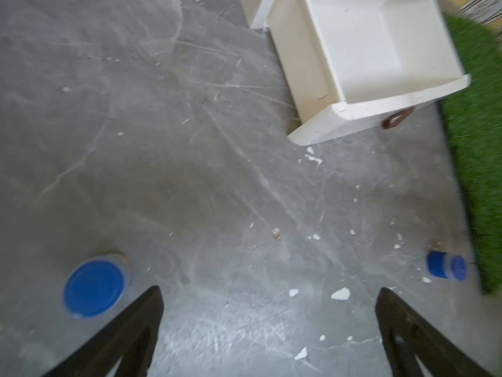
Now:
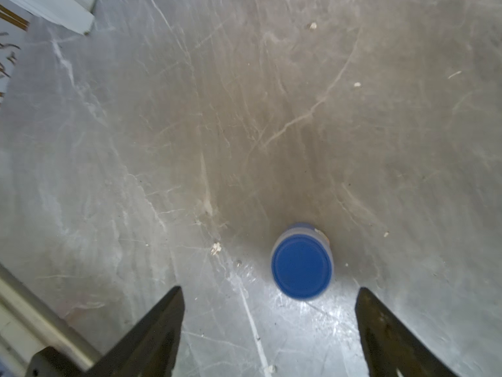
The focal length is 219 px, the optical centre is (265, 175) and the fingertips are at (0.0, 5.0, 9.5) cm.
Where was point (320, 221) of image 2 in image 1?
[115, 245]
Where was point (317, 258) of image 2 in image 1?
[111, 275]
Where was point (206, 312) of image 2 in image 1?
out of view
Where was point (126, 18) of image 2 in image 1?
out of view
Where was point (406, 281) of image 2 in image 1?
[192, 258]
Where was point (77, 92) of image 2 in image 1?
out of view
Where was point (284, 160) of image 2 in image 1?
[65, 208]
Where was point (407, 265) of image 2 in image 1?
[190, 247]
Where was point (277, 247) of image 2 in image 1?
[70, 277]
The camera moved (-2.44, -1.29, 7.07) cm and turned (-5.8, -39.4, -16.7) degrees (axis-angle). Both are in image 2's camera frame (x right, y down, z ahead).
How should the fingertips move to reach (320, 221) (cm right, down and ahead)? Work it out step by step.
Match in image 1: (115, 245)
Lens distortion: small
Without the rotation = (115, 245) rotated by (5.8, 39.4, 16.7) degrees = (276, 193)
Shift in x = 276 - 320 = -44 px
Pixels from centre = 276 - 265 = 11 px
Depth = (focal length * move right - pixels from centre * move ahead) / shift = (219 * (-2.44) - 11 * 7.07) / (-44) = (-534.36 - 77.77) / (-44) = -612.13 / (-44) = 13.9 cm
Right of the camera ~ 3.5 cm
Down from the camera ~ 2.7 cm
Offset = (right, down, depth) - fingertips = (3.5, 2.7, 13.9) - (0.0, 5.0, 9.5) = (3.5, -2.3, 4.4) cm
Is that point where the fingertips would close? no
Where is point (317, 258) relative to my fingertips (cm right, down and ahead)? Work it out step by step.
Match in image 1: (111, 275)
Lens distortion: small
Without the rotation = (111, 275) rotated by (5.8, 39.4, 16.7) degrees = (268, 214)
Shift in x = 268 - 317 = -49 px
Pixels from centre = 268 - 265 = 3 px
Depth = (focal length * move right - pixels from centre * move ahead) / shift = (219 * (-2.44) - 3 * 7.07) / (-49) = (-534.36 - 21.21) / (-49) = -555.57 / (-49) = 11.3 cm
Right of the camera ~ 2.7 cm
Down from the camera ~ 4.0 cm
Offset = (right, down, depth) - fingertips = (2.7, 4.0, 11.3) - (0.0, 5.0, 9.5) = (2.7, -1.0, 1.8) cm
Is that point where the fingertips would close? no
